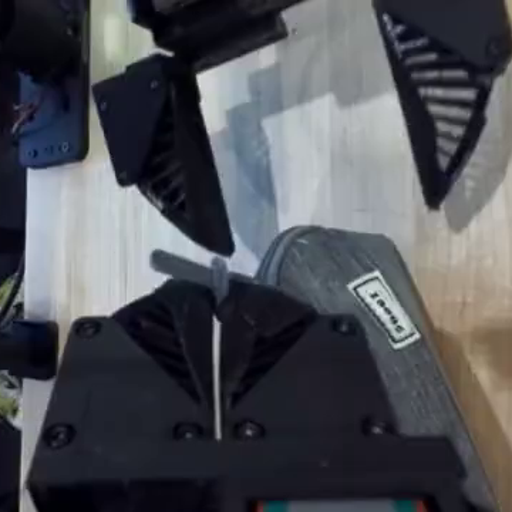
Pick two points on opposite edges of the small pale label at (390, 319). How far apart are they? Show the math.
Real size ≈ 3.6 cm
Edges: (361, 276), (407, 344)
Size in the image = √((407 − 361)² + (344 − 276)²) = 82 px
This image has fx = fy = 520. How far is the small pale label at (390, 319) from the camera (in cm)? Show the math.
Depth = focal length × real size ÷ size in the image = 520 × 3.6 ÷ 82 = 22.8 cm
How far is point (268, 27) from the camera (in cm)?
24.0
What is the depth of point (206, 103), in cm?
35.9
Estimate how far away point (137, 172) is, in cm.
25.0
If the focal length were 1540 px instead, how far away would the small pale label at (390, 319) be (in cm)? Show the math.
Depth = focal length × real size ÷ size in the image = 1540 × 3.6 ÷ 82 = 67.6 cm
